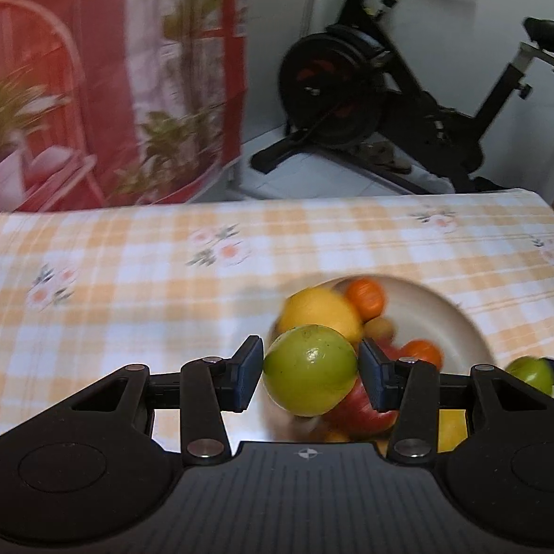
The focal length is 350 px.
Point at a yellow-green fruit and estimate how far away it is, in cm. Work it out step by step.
Position in the image: (310, 364)
Opposite edges: (275, 402), (342, 336)
Apparent size = sqrt((342 - 275)^2 + (402 - 336)^2) = 94 px
True size: about 4.0 cm
Depth = focal length * true size / apparent size = 350 * 4.0 / 94 = 14.9 cm
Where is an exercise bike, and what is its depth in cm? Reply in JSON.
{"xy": [336, 96], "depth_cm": 120.3}
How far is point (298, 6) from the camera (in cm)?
121.8
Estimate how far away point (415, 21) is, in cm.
111.0
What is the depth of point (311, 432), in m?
0.232
